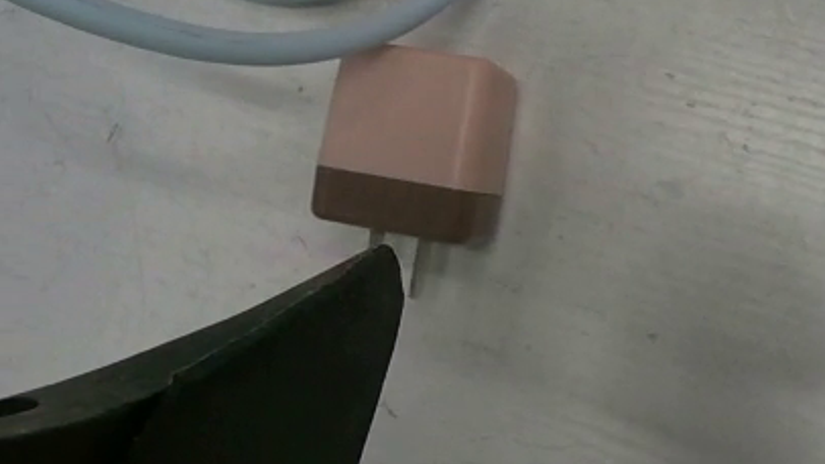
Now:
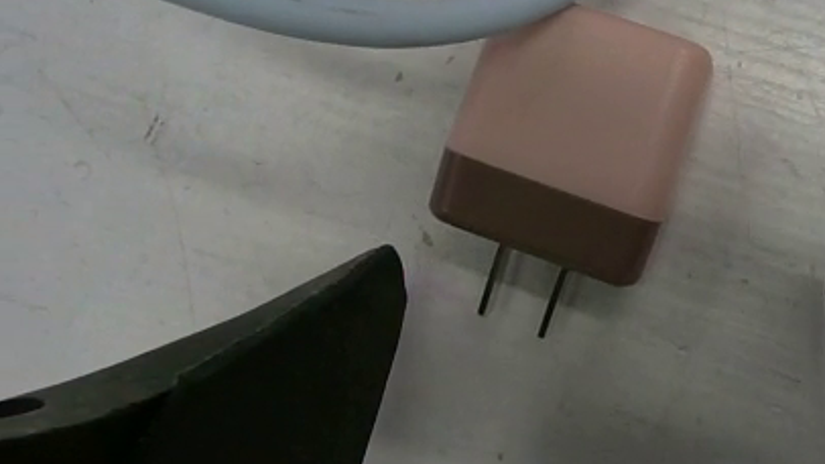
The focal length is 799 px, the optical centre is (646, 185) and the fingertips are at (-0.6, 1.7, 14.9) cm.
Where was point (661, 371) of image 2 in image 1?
[498, 310]
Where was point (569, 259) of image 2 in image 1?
[417, 232]
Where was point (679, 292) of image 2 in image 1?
[511, 247]
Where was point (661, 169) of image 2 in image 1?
[472, 159]
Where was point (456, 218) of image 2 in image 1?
[329, 214]
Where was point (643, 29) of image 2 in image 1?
[450, 55]
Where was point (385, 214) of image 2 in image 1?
[292, 197]
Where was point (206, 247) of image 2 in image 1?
[153, 224]
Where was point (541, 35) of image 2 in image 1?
[378, 61]
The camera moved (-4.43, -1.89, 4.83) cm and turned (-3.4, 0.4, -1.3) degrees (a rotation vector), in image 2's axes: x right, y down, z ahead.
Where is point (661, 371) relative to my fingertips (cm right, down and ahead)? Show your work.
In image 1: (498, 310)
Lens distortion: small
With the camera's turn undone = (498, 310) rotated by (3.4, -0.4, 1.3) degrees = (491, 259)
Parallax in x = 491 - 661 = -170 px
Pixels from centre = 491 - 646 = -155 px
Depth = (focal length * move right - pixels from centre * move ahead) / parallax = (799 * (-4.43) - (-155) * 4.83) / (-170) = (-3539.57 - (-748.65)) / (-170) = -2790.92 / (-170) = 16.4 cm
Right of the camera = (x - centre x) * depth / focal length = (661 - 646) * 16.4 / 799 = 0.3 cm
Down from the camera = (y - centre y) * depth / focal length = (371 - 185) * 16.4 / 799 = 3.8 cm
Offset = (right, down, depth) - fingertips = (0.3, 3.8, 16.4) - (-0.6, 1.7, 14.9) = (0.9, 2.1, 1.5) cm
Would the fingertips close on that exact spot? no
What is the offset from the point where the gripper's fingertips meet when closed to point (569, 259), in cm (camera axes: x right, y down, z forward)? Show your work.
In image 1: (417, 232)
Lens distortion: small
With the camera's turn undone = (417, 232) rotated by (3.4, -0.4, 1.3) degrees = (411, 179)
Parallax in x = 411 - 569 = -158 px
Pixels from centre = 411 - 646 = -235 px
Depth = (focal length * move right - pixels from centre * move ahead) / parallax = (799 * (-4.43) - (-235) * 4.83) / (-158) = (-3539.57 - (-1135.05)) / (-158) = -2404.52 / (-158) = 15.2 cm
Right of the camera = (x - centre x) * depth / focal length = (569 - 646) * 15.2 / 799 = -1.5 cm
Down from the camera = (y - centre y) * depth / focal length = (259 - 185) * 15.2 / 799 = 1.4 cm
Offset = (right, down, depth) - fingertips = (-1.5, 1.4, 15.2) - (-0.6, 1.7, 14.9) = (-0.9, -0.3, 0.3) cm
Would the fingertips close on that exact spot? yes
